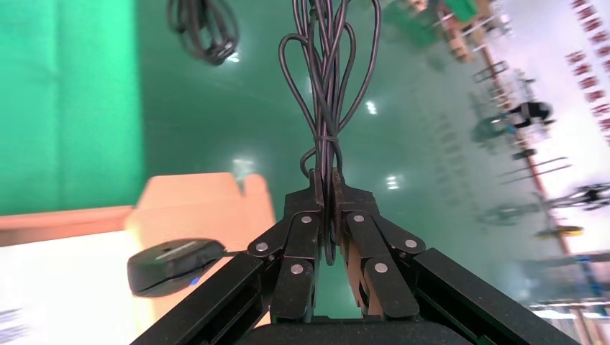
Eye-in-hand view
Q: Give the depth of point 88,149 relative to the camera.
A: 0.448 metres
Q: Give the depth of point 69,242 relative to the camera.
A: 0.403 metres
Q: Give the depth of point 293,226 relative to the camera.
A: 0.113 metres
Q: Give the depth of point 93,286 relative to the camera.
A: 0.408 metres
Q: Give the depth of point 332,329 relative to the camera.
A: 0.067 metres
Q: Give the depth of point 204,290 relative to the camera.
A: 0.083 metres
